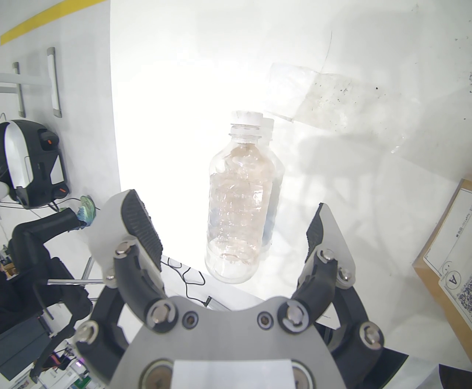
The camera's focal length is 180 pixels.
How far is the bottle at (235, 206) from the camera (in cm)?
18.1
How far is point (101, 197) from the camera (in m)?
1.357
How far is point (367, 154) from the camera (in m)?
0.159
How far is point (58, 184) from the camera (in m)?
1.466
